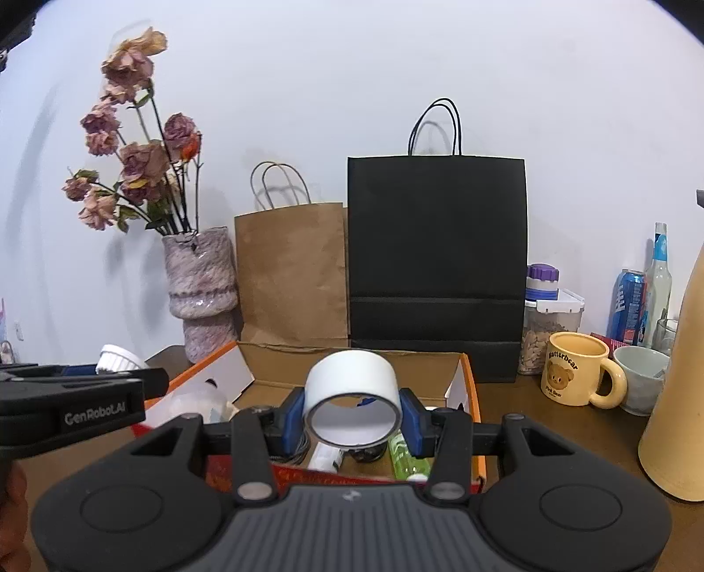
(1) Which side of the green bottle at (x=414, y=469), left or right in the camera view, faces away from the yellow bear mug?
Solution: Left.
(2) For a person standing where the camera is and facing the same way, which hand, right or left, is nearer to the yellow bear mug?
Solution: Right.
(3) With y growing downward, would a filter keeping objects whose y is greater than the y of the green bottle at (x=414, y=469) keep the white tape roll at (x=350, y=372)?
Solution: No.
